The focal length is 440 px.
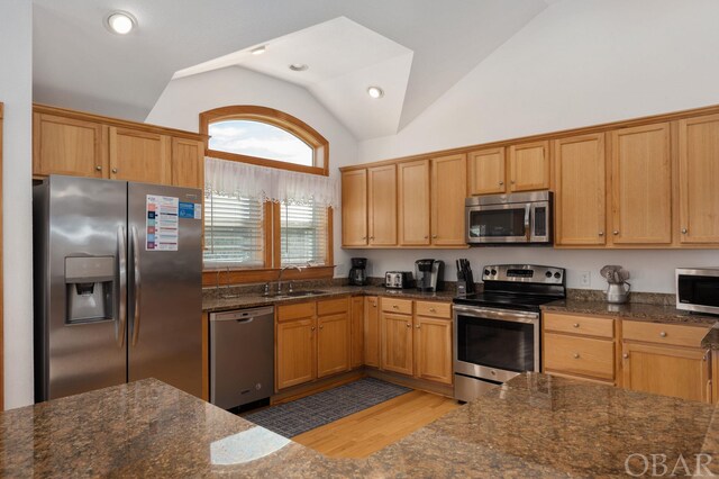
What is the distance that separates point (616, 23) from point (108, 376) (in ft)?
15.2

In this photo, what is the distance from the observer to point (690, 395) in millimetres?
2822

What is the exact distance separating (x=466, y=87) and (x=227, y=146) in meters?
2.50

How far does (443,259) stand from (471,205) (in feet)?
2.72

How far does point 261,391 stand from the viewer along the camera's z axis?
3816mm

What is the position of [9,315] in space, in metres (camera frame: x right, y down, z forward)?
(-2.01, 0.43, 2.54)

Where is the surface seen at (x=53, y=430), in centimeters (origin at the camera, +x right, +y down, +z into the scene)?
(-80, 50, 116)

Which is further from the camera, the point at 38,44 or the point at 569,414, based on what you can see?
the point at 38,44

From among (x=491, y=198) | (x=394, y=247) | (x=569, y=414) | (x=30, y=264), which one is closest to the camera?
(x=569, y=414)

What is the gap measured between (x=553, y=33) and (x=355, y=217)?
2703mm

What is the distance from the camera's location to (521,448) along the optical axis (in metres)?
1.01

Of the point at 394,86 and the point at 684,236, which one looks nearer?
the point at 684,236

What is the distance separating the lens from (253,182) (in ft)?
14.5

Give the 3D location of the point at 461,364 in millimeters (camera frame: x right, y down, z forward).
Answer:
(901, 1110, 3936)

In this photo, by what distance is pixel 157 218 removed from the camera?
2996 mm

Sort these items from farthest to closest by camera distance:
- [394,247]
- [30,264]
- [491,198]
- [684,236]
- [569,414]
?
[394,247] → [491,198] → [684,236] → [30,264] → [569,414]

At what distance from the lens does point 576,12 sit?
3889 mm

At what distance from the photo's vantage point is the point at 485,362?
12.4ft

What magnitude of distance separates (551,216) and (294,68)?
2823mm

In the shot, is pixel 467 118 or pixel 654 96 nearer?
pixel 654 96

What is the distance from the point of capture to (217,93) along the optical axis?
13.9 ft

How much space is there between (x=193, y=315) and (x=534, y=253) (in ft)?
9.77

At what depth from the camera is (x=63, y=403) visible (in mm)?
1365
